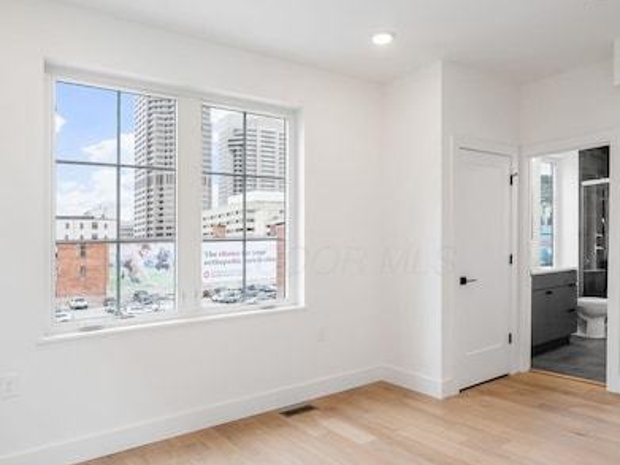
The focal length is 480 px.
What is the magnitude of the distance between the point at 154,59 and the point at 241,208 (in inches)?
45.0

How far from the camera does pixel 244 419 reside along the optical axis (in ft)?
11.3

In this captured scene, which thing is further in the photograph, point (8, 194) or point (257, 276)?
point (257, 276)

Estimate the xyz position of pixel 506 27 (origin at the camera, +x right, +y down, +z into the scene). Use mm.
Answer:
(1332, -1371, 3206)

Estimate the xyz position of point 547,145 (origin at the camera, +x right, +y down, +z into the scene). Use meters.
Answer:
(2.13, -0.77, 4.16)

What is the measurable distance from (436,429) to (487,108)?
2687 millimetres

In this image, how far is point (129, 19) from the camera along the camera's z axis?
126 inches

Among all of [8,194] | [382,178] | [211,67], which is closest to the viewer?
[8,194]

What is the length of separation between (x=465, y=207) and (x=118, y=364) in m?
2.84

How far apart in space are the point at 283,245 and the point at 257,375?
104cm

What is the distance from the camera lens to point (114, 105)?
10.7ft

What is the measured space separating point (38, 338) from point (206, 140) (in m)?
1.67

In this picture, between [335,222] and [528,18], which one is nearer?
[528,18]

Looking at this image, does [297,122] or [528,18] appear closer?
[528,18]

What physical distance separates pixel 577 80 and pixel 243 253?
3125 mm

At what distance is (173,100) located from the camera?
3479 millimetres

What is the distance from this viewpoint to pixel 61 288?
3.04 m

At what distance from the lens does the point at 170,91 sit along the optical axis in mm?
3440

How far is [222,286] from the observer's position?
11.9 ft

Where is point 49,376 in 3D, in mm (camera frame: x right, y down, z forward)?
(-1458, 825, 2839)

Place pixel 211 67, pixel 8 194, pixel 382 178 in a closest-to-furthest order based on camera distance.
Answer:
pixel 8 194, pixel 211 67, pixel 382 178

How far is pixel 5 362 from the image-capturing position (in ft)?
8.97

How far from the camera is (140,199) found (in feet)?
10.9
